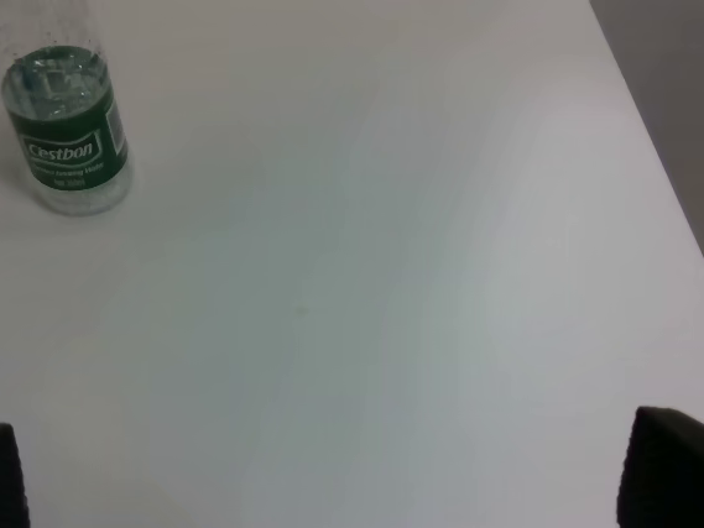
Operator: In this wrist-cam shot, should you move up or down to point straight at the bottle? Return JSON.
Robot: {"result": "up"}
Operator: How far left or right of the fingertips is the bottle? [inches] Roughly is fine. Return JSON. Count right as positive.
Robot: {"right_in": -5}
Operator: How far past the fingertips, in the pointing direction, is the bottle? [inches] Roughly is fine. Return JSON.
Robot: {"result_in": 11}
